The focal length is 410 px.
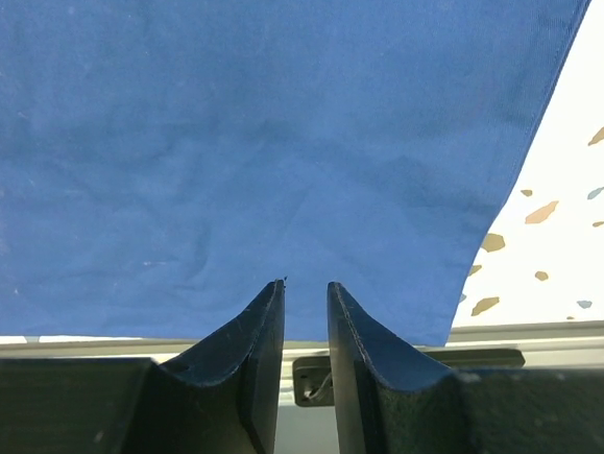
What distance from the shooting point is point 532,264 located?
0.283 m

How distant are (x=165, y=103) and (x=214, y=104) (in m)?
0.022

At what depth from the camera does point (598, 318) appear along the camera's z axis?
12.83 inches

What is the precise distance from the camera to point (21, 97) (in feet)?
0.613

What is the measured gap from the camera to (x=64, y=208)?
0.765ft

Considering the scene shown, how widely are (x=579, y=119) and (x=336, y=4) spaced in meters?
0.143

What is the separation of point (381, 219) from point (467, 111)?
0.076 metres

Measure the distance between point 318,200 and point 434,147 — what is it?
6.8 centimetres

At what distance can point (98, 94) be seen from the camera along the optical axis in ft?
0.615

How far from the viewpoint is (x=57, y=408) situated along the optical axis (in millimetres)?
31

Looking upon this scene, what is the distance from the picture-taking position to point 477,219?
0.242 meters

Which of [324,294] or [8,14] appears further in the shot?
[324,294]

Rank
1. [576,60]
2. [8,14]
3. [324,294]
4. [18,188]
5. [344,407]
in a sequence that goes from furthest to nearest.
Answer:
[324,294] → [18,188] → [576,60] → [8,14] → [344,407]

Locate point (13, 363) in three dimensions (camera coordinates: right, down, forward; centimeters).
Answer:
(-2.4, 1.1, 3.4)

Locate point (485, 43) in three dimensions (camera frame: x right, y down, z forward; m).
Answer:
(0.081, -0.081, 0.180)

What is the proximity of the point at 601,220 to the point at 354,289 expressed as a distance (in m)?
0.166

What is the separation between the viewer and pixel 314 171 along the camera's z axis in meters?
0.219

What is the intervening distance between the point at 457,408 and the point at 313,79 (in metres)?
0.173

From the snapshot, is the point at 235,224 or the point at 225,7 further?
the point at 235,224

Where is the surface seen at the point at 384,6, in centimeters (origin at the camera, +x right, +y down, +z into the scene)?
(3.4, -9.0, 17.0)

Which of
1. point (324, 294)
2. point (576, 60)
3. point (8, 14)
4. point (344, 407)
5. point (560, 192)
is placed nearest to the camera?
point (344, 407)

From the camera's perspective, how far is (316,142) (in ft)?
0.682

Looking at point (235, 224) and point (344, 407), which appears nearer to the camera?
point (344, 407)
